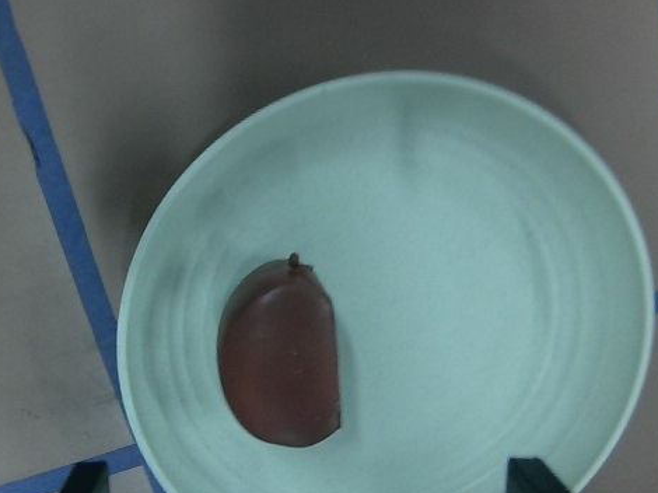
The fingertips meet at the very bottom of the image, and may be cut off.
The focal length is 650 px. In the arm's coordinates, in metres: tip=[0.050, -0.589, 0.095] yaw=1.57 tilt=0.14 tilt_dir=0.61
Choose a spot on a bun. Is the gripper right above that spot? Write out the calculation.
Bun: at (284, 356)
Spot straight below the gripper: (276, 380)
Offset right in the picture ≈ 0.003 m
Offset up in the picture ≈ 0.008 m
Picture right, in the arm's axes = (cos(yaw), sin(yaw)) = (cos(1.57), sin(1.57)) = (0.001, 1.000)
Picture up, in the arm's axes = (-sin(yaw), cos(yaw)) = (-1.000, 0.001)
Move = offset right · picture right + offset up · picture up = 0.003 · (0.001, 1.000) + 0.008 · (-1.000, 0.001) = (-0.008, 0.003) m
New position = tip + move = (0.050, -0.589) + (-0.008, 0.003) = (0.042, -0.586) m
Distance to move = √((-0.008)² + 0.003²) = 0.009 m
Lined up (within 0.02 m)? 0.009 < 0.02, so yes
